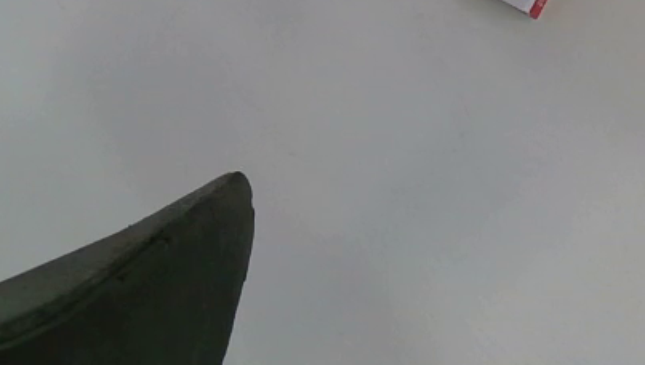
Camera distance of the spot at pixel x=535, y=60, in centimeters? 26.7 cm
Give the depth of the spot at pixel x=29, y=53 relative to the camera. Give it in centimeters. 41.0 cm
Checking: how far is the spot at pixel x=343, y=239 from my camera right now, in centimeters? 31.6 cm
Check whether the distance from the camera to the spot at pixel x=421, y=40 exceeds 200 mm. Yes
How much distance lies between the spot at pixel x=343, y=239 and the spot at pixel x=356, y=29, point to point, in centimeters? 9.4 cm
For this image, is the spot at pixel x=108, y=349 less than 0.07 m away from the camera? No
